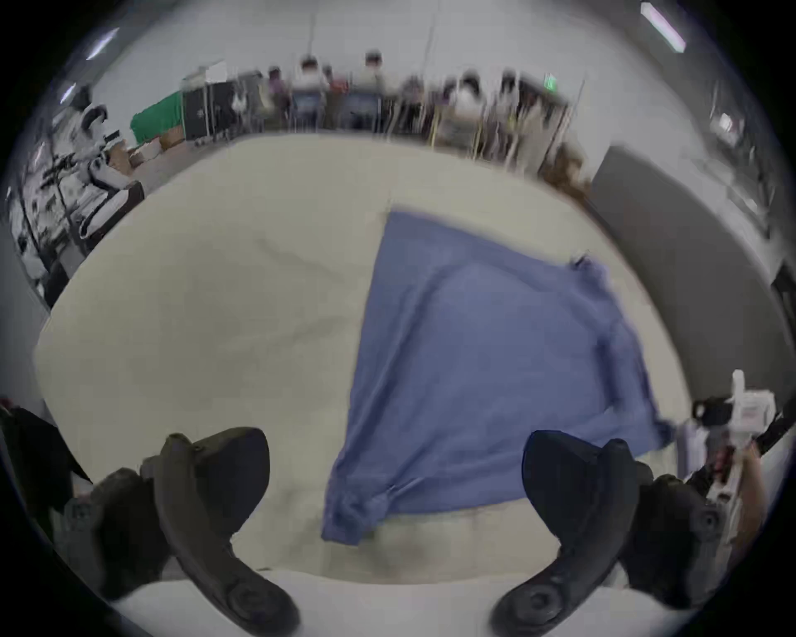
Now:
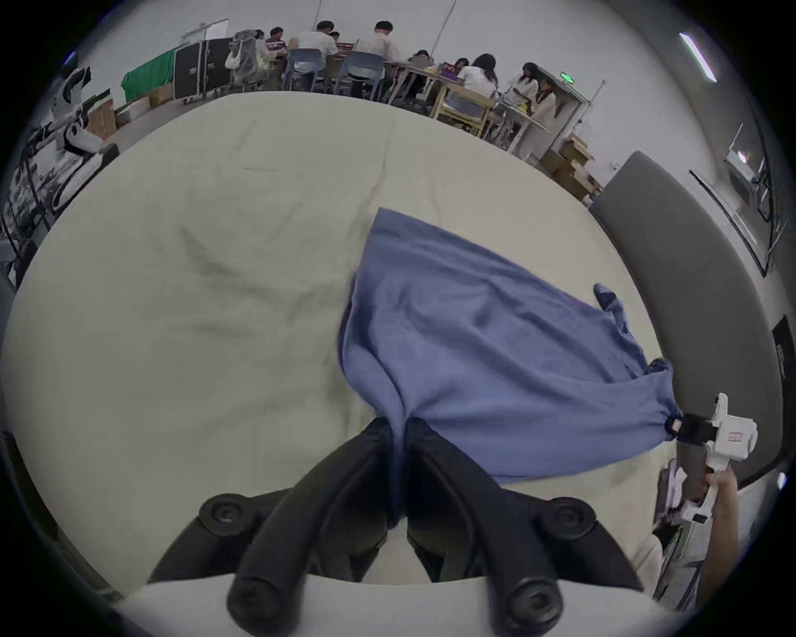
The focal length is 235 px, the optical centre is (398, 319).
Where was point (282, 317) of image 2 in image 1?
[336, 277]
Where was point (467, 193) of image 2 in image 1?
[455, 206]
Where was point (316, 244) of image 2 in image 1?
[352, 241]
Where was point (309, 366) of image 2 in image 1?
[355, 301]
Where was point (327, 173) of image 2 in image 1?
[352, 198]
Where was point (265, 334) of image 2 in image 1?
[327, 286]
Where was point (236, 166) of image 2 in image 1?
[283, 194]
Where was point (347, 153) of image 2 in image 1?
[363, 184]
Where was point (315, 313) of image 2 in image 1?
[356, 275]
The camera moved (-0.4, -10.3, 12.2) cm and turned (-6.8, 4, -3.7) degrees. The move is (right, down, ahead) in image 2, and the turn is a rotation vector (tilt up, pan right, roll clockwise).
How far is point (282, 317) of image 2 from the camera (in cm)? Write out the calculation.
Match in image 1: (336, 277)
Lens distortion: too large to triangulate
Estimated depth ≈ 19.0 cm
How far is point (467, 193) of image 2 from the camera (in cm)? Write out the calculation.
Match in image 1: (455, 206)
Lens distortion: too large to triangulate
Estimated depth ≈ 41.1 cm
